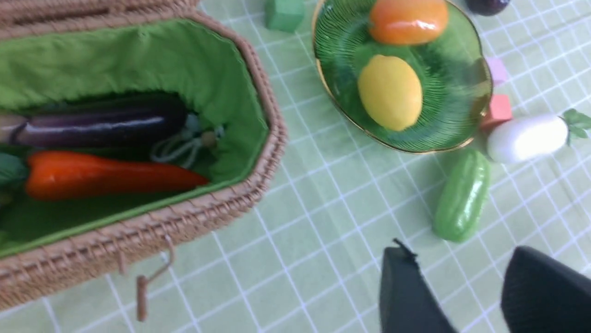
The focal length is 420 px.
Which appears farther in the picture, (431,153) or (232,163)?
(431,153)

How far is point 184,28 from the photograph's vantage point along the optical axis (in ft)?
1.067

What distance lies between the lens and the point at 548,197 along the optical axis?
22.48 inches

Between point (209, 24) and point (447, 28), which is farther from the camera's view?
point (447, 28)

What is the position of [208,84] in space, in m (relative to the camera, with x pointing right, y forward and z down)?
(-0.080, 0.374, -0.078)

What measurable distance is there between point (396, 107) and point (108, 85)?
28.9 cm

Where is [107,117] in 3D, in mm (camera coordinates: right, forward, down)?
(-163, 359, -47)

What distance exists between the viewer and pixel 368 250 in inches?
17.88

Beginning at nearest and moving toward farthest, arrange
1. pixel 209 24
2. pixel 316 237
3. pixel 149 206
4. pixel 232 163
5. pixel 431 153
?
1. pixel 149 206
2. pixel 209 24
3. pixel 232 163
4. pixel 316 237
5. pixel 431 153

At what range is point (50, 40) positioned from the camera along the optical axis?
0.944ft

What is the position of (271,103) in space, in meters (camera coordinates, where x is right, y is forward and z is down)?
(-0.021, 0.325, -0.053)

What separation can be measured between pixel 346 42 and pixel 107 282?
0.376 meters

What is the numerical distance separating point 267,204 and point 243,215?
0.028m

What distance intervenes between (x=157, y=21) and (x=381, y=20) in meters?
0.282

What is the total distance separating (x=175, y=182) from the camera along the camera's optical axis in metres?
0.374

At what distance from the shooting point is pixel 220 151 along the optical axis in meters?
0.392

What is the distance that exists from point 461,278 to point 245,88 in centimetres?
33.5

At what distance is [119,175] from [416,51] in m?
0.411

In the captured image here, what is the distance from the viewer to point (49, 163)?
0.318 metres

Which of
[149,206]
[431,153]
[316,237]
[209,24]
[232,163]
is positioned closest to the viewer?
[149,206]

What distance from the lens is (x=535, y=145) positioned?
0.519m

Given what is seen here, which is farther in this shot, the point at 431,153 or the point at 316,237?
the point at 431,153

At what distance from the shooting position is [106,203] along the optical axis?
1.203 ft
